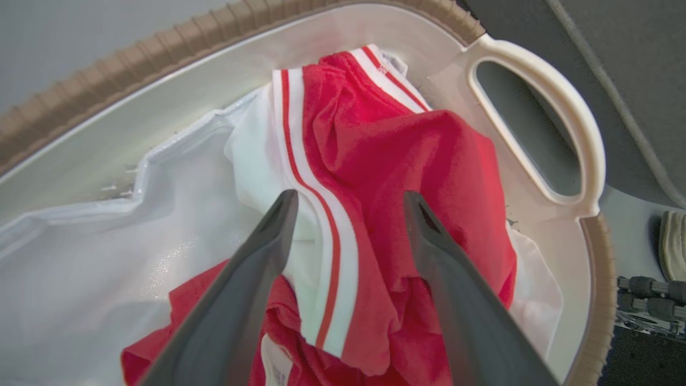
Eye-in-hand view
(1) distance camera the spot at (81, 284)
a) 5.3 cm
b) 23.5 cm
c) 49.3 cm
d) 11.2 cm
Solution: d
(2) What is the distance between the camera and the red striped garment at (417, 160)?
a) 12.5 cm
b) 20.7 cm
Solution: a
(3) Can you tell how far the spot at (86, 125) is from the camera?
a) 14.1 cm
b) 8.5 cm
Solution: b
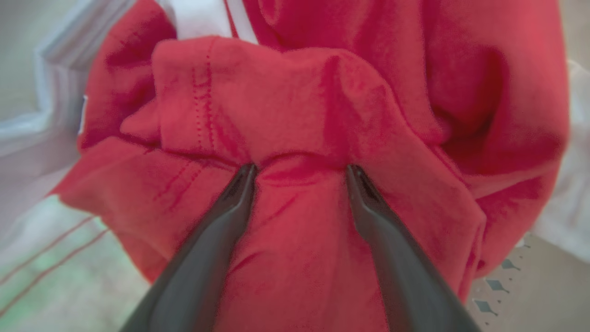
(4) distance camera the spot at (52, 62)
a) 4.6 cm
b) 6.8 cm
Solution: b
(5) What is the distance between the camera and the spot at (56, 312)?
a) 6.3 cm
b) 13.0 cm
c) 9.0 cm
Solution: c
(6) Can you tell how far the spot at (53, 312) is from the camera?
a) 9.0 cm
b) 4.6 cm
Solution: a
